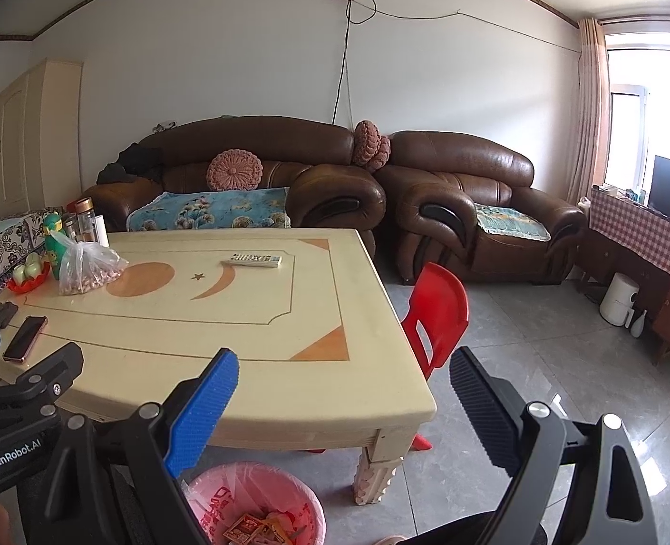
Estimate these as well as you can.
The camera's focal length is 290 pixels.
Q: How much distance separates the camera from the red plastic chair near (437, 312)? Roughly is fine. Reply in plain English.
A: Around 0.7 metres.
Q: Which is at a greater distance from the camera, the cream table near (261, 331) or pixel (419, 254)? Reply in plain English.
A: It would be pixel (419, 254).
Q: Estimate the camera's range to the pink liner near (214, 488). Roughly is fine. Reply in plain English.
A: 0.4 metres or so.
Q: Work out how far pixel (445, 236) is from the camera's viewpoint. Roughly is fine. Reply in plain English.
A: Approximately 1.5 metres.
